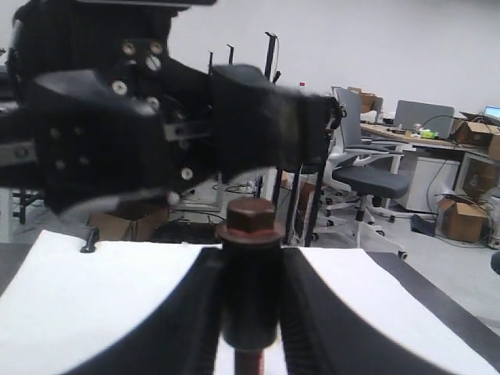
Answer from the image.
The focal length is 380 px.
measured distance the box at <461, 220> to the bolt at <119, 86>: 353 cm
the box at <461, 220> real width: 38 cm
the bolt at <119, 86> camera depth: 16 cm
